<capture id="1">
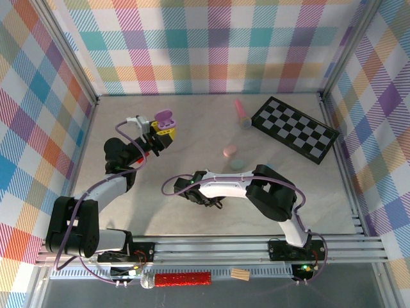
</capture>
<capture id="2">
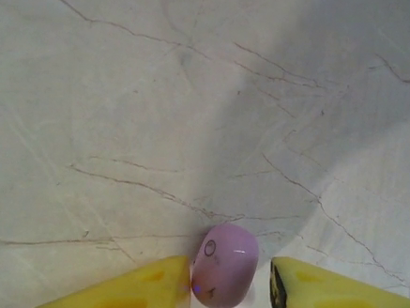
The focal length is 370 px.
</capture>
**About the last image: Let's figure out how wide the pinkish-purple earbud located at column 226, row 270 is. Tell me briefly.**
About 0.015 m across.

